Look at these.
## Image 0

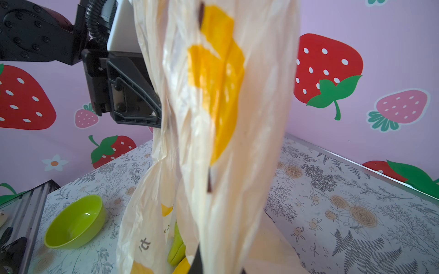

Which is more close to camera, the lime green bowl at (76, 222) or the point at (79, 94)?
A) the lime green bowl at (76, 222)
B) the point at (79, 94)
A
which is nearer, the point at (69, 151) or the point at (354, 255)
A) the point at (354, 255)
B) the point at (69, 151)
A
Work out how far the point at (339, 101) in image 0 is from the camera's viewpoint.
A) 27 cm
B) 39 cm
B
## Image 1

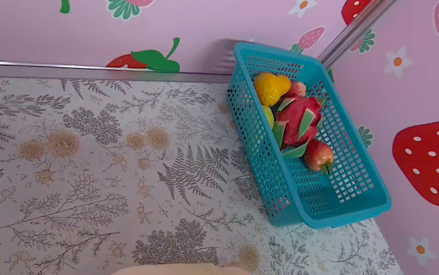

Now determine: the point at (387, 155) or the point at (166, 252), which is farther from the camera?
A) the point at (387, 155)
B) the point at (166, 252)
A
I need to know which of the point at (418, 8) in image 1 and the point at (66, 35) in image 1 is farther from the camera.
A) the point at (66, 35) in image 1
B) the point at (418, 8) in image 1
B
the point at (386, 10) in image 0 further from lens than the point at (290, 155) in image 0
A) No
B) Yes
A
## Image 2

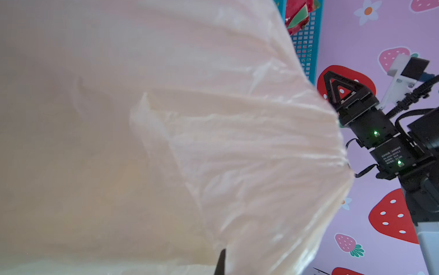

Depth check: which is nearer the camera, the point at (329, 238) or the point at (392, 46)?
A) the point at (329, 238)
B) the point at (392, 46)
B
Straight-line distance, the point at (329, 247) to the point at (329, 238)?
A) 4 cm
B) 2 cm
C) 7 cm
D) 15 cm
A
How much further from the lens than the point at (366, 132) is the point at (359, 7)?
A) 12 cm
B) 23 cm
B
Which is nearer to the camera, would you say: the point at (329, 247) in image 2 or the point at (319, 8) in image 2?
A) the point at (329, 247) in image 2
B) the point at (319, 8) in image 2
B
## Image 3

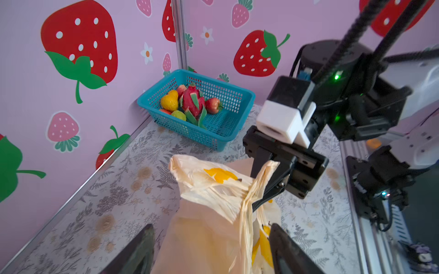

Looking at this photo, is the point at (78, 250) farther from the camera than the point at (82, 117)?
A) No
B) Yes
A
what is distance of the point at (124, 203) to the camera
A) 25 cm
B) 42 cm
B
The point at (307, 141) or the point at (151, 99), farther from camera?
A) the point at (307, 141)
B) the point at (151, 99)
B
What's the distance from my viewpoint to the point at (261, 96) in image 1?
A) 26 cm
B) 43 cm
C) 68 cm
C
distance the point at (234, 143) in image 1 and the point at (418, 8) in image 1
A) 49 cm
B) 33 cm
A
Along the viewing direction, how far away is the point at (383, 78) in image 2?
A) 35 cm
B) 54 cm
B
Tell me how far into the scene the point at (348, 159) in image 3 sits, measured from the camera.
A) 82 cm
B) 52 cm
B
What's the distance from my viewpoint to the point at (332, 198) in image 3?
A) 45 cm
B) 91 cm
A
